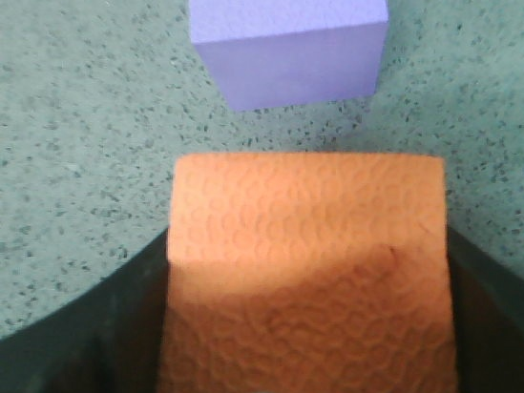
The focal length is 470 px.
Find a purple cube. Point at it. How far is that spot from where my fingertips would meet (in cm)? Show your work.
Where the fingertips would meet: pixel (304, 282), depth ≈ 11.6 cm
Purple cube: pixel (284, 16), depth ≈ 13.8 cm
Ahead = object depth - fingertip depth = 13.8 - 11.6 = 2.2 cm
Right of the fingertips ≈ -0.6 cm
Down from the fingertips ≈ -7.2 cm
Straight-line distance = √(ahead² + right² + down²) = √(2.2² + (-0.6)² + (-7.2)²) = 7.6 cm
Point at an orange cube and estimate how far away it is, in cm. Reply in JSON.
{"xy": [307, 264], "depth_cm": 9.4}
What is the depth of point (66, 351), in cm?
6.3
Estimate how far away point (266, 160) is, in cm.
10.2
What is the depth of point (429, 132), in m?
0.19
